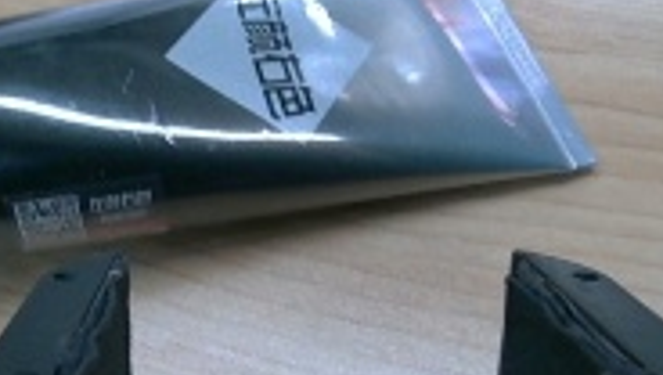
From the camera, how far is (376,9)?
158 mm

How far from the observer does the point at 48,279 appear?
0.09 m

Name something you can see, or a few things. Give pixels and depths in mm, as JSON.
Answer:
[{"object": "tube", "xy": [153, 106], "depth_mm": 134}]

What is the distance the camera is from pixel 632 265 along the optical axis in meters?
0.14

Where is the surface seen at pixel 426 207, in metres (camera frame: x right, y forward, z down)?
(0.018, 0.151, 0.004)

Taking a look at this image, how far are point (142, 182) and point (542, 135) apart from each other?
7.6 centimetres

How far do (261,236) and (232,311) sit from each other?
16 mm

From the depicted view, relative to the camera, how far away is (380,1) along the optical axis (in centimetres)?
16.0

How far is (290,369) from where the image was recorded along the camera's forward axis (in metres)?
0.13

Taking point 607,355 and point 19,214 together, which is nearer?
point 607,355

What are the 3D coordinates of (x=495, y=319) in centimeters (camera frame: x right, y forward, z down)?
(2.8, 13.9, 2.3)

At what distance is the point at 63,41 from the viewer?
0.14 meters

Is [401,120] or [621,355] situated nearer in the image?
[621,355]

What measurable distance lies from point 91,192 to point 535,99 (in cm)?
8.7

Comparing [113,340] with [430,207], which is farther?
[430,207]

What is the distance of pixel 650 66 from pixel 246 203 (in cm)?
9.0

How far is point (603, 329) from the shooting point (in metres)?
0.08

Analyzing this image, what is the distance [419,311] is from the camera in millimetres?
140
